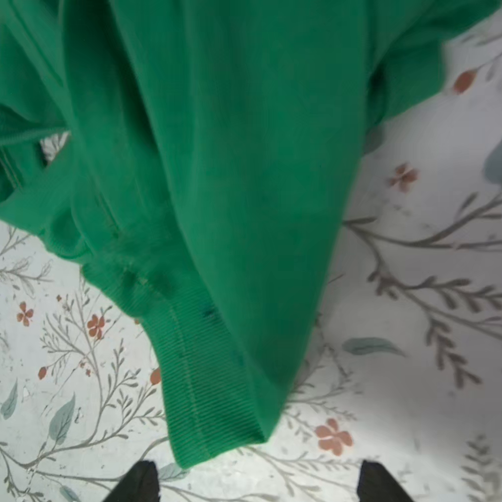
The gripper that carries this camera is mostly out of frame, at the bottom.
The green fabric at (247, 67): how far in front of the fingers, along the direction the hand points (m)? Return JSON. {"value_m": 0.045}
